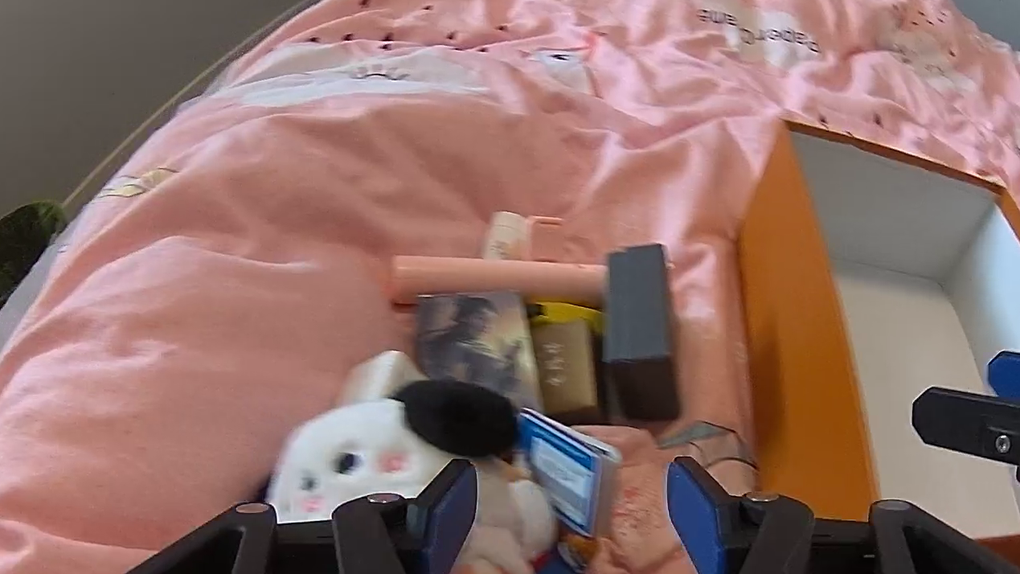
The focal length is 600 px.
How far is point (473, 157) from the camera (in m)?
0.408
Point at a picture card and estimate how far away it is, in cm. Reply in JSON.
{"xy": [476, 340], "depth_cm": 32.1}
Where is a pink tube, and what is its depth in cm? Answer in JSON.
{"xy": [492, 276], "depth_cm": 35.2}
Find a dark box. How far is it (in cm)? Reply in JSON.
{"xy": [641, 328], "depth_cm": 32.2}
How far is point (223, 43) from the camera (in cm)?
143.9
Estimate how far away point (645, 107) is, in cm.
53.3
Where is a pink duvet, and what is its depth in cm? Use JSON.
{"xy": [251, 211], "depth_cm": 28.2}
